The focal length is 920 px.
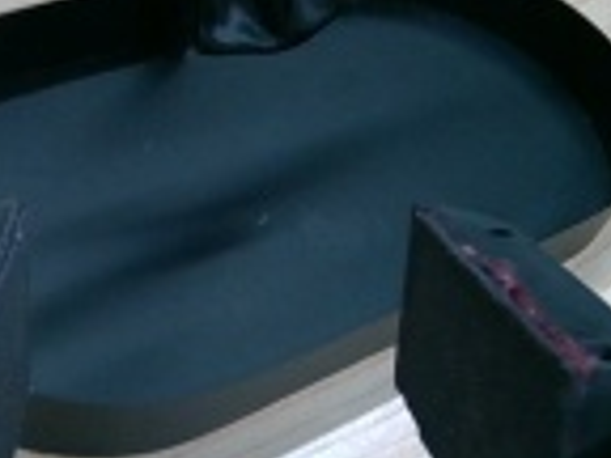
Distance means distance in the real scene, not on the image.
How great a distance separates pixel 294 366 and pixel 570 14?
0.215 meters

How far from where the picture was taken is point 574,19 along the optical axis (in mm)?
390

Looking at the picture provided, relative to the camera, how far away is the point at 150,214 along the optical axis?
0.296 metres

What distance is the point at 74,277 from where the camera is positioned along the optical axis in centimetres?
27.2

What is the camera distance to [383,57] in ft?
1.270

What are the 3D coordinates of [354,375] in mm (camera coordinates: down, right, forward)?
(44, 13, 282)

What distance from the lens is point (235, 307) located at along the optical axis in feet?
0.925

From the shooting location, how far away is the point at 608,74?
1.257 feet

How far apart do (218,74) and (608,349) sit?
0.936 ft

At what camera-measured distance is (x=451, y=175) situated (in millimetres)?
350

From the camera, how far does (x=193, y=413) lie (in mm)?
237

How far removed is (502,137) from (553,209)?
0.036m

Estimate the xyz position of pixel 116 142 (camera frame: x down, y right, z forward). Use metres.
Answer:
(-0.030, -0.066, 0.312)

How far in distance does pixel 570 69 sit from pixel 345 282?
156 mm

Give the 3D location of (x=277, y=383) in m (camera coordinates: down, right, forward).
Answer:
(0.042, -0.009, 0.253)

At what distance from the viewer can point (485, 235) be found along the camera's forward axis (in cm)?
9.9
